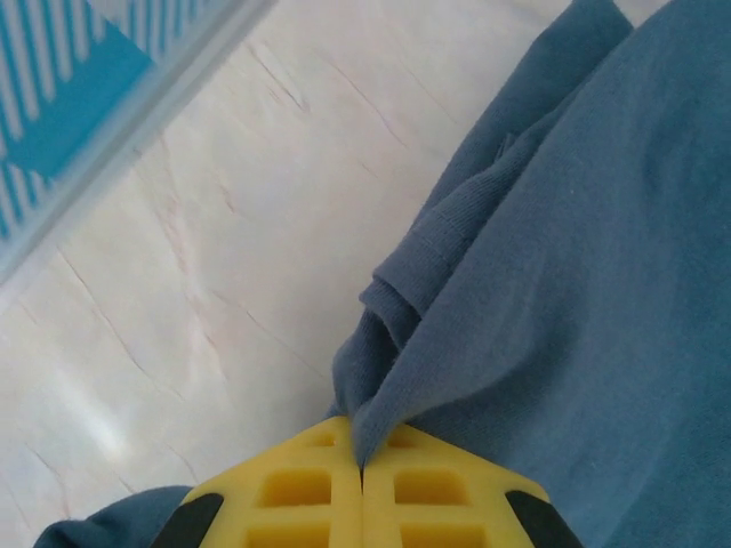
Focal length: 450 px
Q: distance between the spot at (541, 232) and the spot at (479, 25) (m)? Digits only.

0.11

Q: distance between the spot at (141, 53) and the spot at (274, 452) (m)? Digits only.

0.21

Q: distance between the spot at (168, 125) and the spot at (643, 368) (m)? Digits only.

0.20

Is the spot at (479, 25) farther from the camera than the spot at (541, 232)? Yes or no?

yes

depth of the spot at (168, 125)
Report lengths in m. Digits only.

0.19

